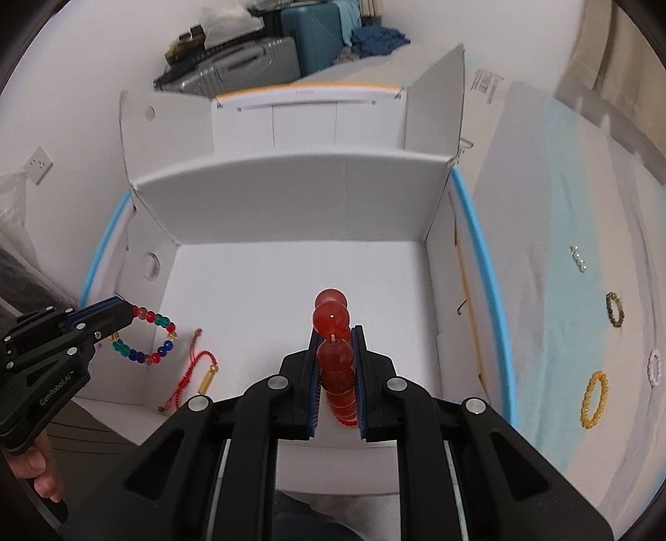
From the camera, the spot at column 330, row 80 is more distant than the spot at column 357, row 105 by 23.1 centimetres.
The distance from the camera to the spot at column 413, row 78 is 59.1 centimetres.
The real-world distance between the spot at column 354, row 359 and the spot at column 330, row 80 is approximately 76.7 centimetres.
